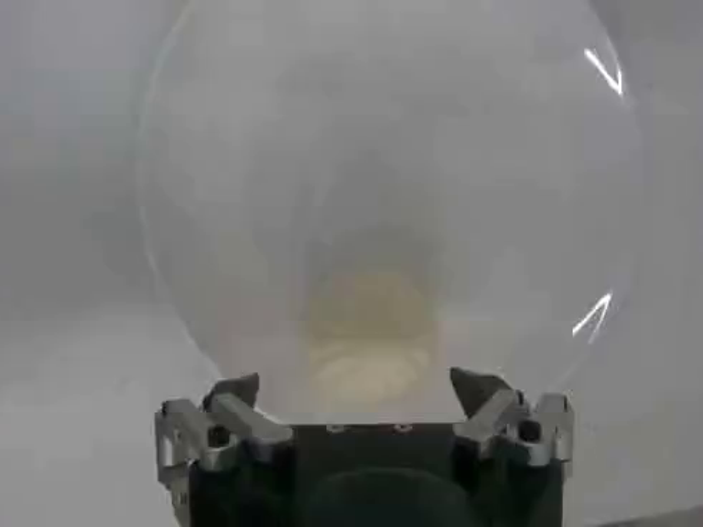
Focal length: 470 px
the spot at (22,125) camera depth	23.3 centimetres.
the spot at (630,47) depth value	33.2 centimetres.
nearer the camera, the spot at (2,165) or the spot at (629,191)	The spot at (2,165).
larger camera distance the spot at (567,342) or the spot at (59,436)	The spot at (567,342).
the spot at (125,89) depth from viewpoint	24.5 centimetres.
